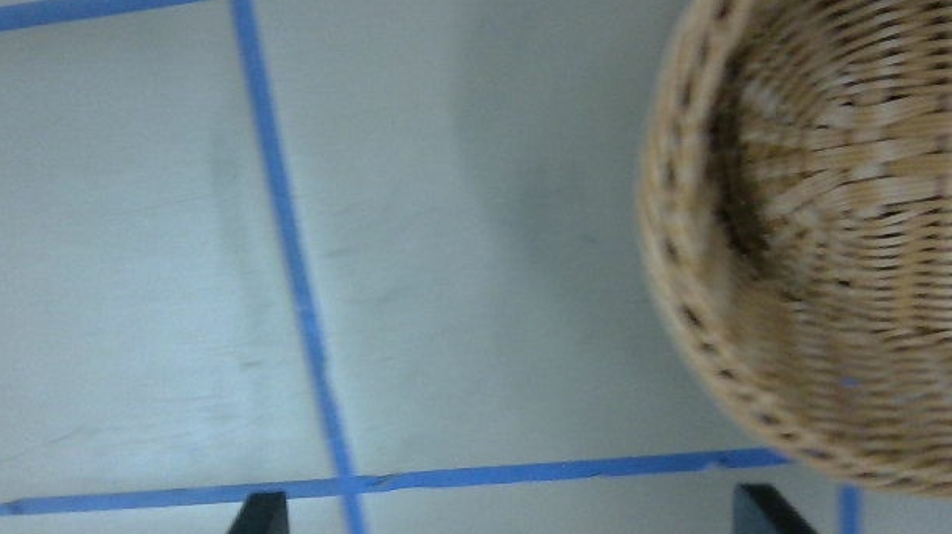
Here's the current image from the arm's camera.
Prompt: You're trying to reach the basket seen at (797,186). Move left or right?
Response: right

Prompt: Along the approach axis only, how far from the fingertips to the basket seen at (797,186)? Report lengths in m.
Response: 0.139

